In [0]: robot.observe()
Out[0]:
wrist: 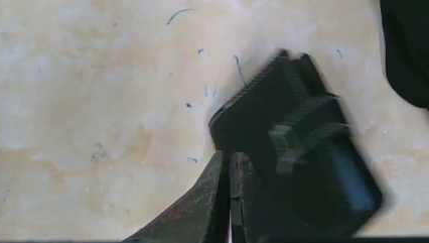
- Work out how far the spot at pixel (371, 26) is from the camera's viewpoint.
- approx. 281 mm
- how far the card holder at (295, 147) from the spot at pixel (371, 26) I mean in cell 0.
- approx. 117 mm
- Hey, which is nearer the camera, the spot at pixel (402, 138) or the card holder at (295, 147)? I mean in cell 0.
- the card holder at (295, 147)
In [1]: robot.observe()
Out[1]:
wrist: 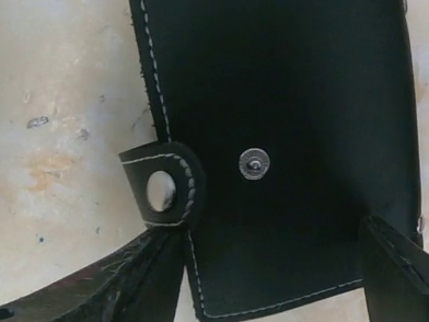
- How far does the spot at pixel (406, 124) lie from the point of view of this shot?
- approx. 139 mm
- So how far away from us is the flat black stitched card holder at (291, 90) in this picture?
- approx. 131 mm
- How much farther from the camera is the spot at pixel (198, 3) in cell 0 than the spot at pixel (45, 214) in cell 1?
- 128 mm
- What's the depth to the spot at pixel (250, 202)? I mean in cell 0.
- approx. 98 mm
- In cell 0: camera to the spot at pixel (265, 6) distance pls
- approx. 281 mm
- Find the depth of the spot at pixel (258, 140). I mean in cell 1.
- approx. 134 mm
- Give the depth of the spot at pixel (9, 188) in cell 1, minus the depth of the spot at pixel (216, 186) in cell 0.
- 40 mm
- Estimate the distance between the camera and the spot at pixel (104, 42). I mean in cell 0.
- approx. 278 mm
